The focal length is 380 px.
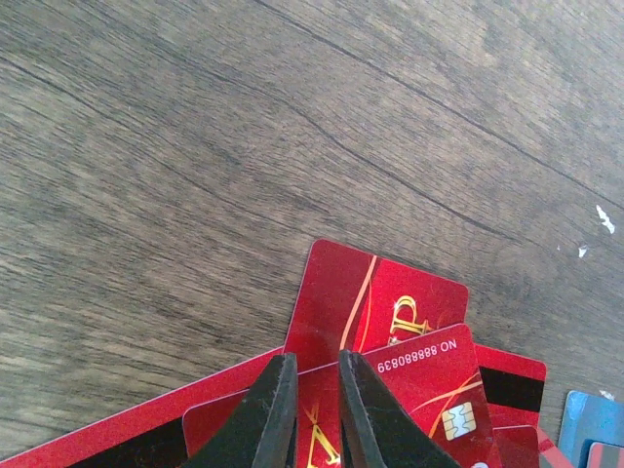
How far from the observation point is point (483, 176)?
0.420 feet

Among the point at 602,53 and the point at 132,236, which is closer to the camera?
the point at 132,236

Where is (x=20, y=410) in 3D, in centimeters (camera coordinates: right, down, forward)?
(-6.1, 3.6, 7.8)

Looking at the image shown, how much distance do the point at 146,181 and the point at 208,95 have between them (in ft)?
0.087

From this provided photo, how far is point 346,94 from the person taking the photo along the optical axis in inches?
4.30

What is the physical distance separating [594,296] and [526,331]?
0.129ft

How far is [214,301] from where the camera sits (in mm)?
94

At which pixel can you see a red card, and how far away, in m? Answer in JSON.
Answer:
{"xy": [420, 374], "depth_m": 0.111}

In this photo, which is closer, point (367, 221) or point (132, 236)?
point (132, 236)

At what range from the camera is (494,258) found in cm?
12.9

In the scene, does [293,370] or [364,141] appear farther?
[364,141]

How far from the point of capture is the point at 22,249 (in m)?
0.079

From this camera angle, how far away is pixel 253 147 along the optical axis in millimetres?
99

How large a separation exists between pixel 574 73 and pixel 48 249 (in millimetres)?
184

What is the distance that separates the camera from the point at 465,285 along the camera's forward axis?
12.4 cm

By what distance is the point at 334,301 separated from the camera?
0.342 ft

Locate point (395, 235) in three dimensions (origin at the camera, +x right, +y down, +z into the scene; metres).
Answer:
(0.024, -0.001, 0.114)

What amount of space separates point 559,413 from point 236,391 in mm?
122
